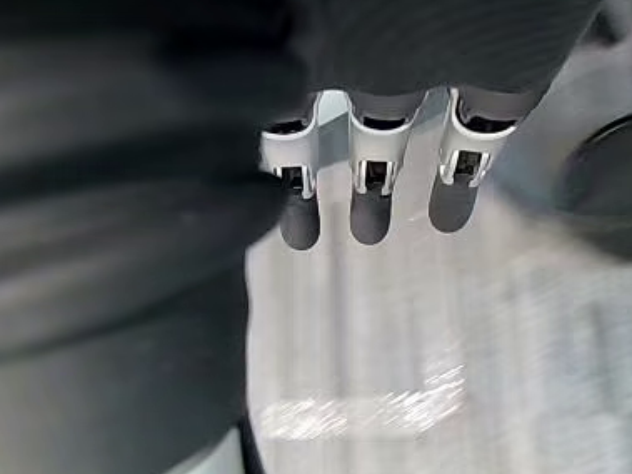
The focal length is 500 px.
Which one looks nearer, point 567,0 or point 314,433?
point 567,0

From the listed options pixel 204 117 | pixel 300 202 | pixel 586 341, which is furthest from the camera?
pixel 586 341

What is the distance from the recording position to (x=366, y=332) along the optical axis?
748 mm

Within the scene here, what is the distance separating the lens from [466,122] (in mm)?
123

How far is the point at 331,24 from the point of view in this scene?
6.4 centimetres

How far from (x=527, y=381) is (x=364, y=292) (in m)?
0.27

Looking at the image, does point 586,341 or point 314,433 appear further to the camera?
point 314,433

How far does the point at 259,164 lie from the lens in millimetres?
60

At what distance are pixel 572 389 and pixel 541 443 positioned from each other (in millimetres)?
72

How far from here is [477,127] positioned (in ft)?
0.41

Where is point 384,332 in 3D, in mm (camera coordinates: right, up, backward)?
(101, -141, -726)

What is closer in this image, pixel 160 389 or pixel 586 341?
pixel 160 389

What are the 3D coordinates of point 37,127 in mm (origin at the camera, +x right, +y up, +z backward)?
(-23, 9, -43)

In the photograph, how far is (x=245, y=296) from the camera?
0.214ft

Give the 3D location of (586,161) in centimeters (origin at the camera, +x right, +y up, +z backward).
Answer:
(31.4, 8.8, -57.1)

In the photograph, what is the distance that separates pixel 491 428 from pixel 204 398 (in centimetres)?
62.1

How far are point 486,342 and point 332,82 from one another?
0.60m

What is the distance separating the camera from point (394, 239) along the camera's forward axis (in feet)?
2.45

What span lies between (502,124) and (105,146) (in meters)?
0.10

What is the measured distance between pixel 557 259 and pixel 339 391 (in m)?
0.37

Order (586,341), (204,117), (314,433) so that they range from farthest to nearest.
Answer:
(314,433)
(586,341)
(204,117)

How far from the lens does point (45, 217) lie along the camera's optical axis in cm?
4.6

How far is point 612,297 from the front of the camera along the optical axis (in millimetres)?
533
